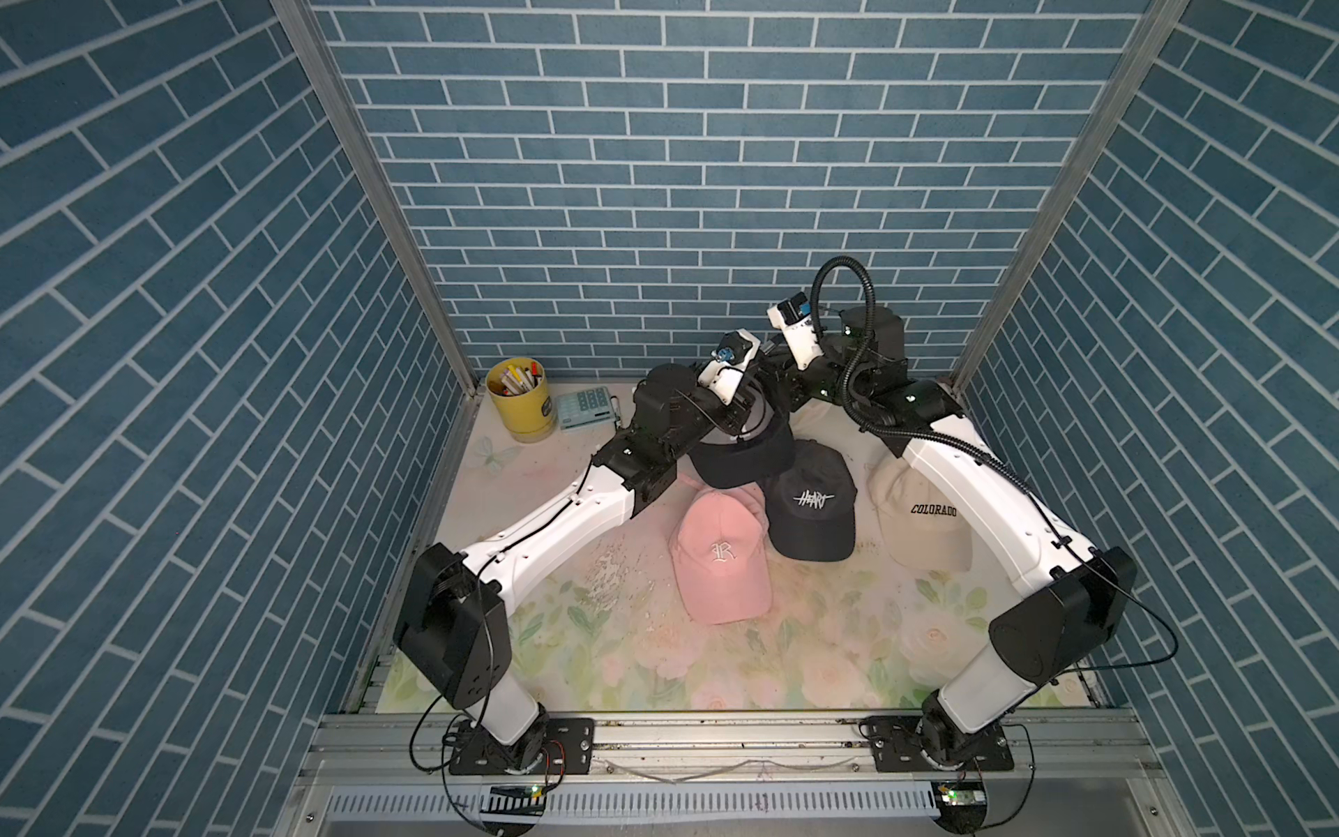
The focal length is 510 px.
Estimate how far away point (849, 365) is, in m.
0.58
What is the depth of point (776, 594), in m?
0.91
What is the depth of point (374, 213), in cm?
90.9
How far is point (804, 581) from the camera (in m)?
0.92
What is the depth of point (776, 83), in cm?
78.4
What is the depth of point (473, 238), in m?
0.99
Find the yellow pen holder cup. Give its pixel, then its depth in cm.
(519, 388), 107.8 cm
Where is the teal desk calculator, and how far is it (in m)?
(577, 409), 1.149 m
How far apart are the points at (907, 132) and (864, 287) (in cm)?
49.1
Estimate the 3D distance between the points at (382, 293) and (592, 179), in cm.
43.1
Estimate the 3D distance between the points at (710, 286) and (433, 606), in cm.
79.6
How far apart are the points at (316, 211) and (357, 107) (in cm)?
19.0
